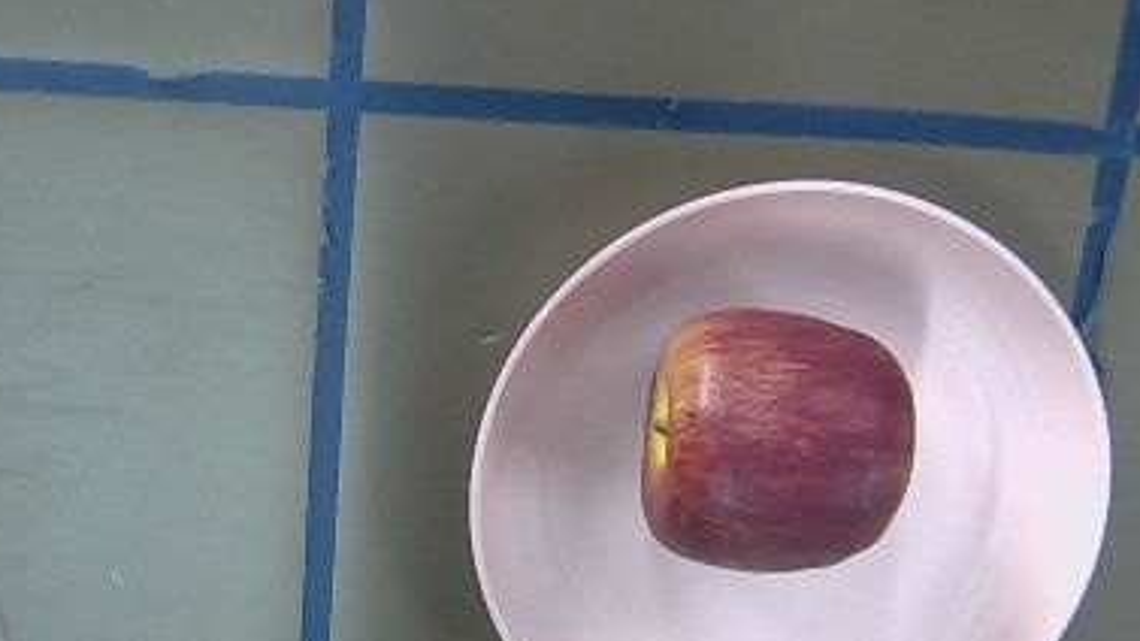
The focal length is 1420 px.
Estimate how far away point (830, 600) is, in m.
0.465
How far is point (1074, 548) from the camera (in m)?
0.440
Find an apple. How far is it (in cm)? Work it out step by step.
Location: (775, 467)
Endpoints: (649, 429), (910, 456)
Size in pixels = √((910 − 649)² + (456 − 429)²) = 262 px
True size ≈ 7.0 cm
Depth = focal length × true size / size in pixels = 1420 × 7.0 / 262 = 37.9 cm
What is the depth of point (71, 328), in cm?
44.6
